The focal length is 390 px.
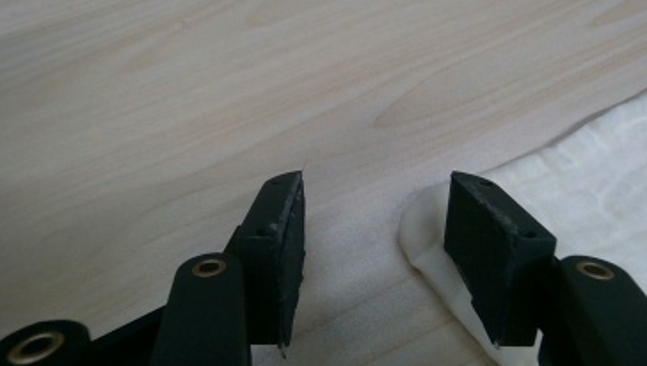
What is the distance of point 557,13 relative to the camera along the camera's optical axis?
152mm

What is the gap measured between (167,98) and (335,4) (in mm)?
79

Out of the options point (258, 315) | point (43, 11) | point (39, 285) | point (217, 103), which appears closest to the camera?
point (258, 315)

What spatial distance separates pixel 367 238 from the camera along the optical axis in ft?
0.376

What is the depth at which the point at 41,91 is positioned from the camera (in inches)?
5.92

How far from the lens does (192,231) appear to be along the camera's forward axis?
12.0 centimetres

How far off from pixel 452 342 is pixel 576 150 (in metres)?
0.076

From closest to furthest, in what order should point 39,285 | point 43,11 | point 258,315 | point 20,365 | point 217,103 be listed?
point 20,365
point 258,315
point 39,285
point 217,103
point 43,11

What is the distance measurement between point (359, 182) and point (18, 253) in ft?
0.348

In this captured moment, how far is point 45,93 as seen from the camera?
5.90 inches

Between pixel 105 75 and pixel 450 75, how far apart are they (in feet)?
0.432

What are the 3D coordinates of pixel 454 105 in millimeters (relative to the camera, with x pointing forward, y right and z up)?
(134, 46, 27)

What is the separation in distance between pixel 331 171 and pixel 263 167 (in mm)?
22

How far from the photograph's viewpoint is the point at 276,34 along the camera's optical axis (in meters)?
0.156

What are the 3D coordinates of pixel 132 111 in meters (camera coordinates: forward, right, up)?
(0.143, -0.069, 0.026)

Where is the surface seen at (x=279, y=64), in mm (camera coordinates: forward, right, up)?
(149, -17, 45)

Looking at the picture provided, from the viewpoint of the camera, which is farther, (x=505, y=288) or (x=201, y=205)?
(x=201, y=205)

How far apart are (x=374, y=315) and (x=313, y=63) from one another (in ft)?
0.310

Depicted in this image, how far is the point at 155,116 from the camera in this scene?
0.464 feet

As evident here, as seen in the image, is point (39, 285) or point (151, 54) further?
point (151, 54)

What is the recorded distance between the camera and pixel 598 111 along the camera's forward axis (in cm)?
13.0

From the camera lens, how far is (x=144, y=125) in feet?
0.458

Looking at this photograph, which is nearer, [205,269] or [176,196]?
[205,269]
